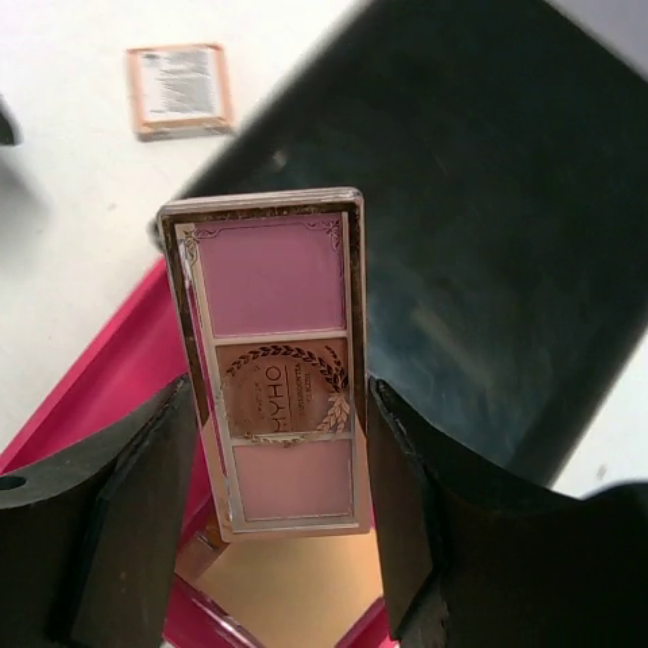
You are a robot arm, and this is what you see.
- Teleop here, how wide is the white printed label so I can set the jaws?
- 5.6cm
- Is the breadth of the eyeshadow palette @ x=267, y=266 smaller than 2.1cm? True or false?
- false
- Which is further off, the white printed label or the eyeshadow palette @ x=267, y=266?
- the white printed label
